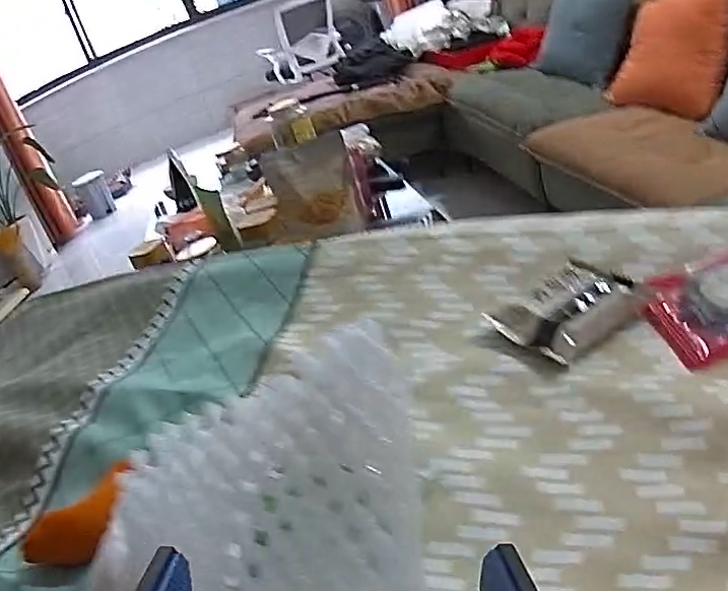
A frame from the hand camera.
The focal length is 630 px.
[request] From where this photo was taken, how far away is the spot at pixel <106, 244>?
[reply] 324.8 centimetres, roughly.
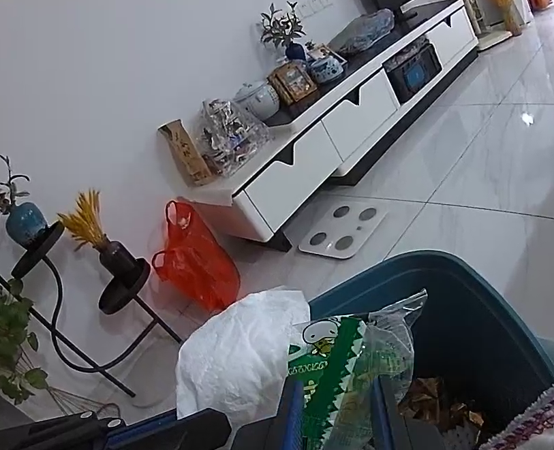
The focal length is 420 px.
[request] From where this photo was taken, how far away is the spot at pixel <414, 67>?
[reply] 193.2 centimetres, roughly.
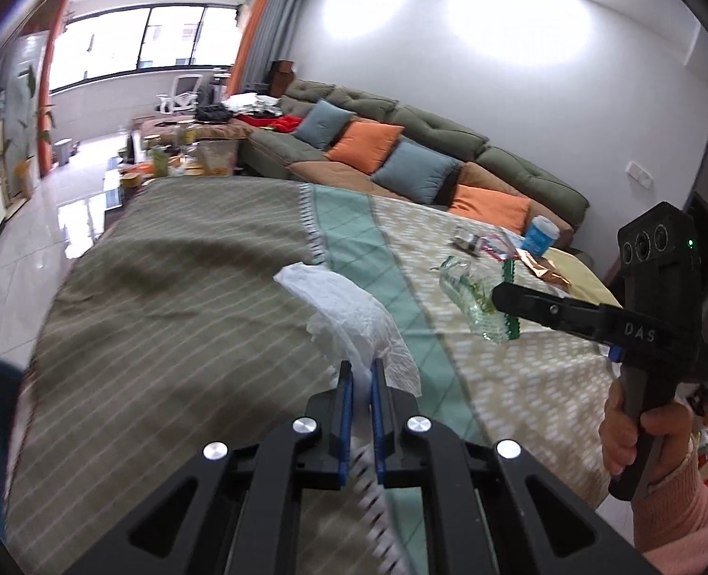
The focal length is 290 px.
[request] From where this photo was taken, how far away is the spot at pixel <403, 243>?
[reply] 34.2 centimetres, roughly.
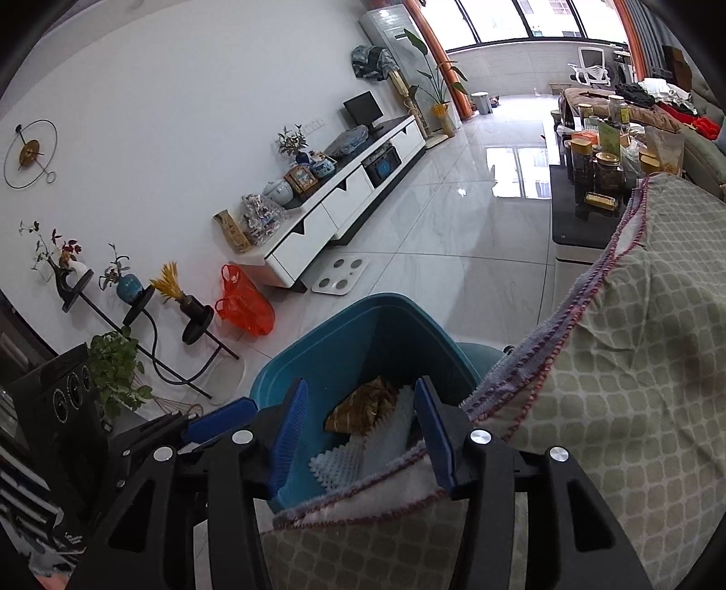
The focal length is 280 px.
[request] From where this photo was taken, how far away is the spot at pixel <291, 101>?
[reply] 158.8 centimetres, roughly.
